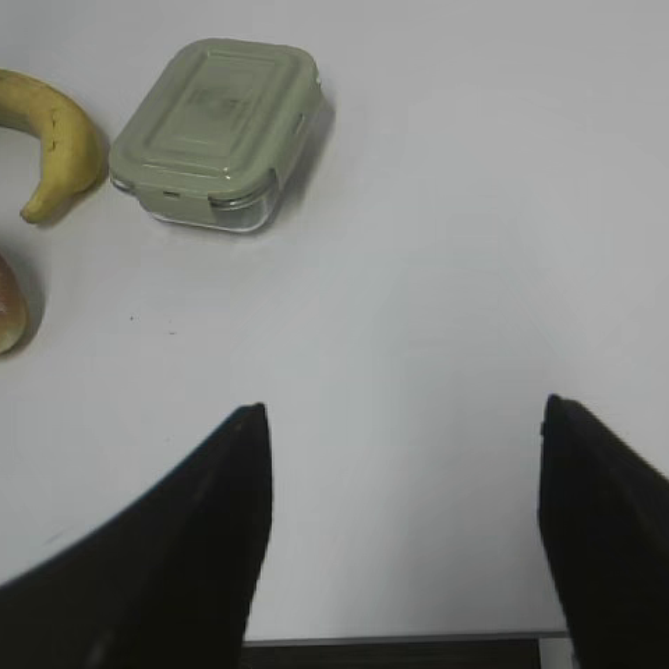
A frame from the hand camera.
**Distance between end-effector fingertips and the banana at (48, 131) (cm)? Number only.**
41.4

**Distance between end-effector fingertips and the lunch box at (215, 126) (cm)? Number only.**
33.4

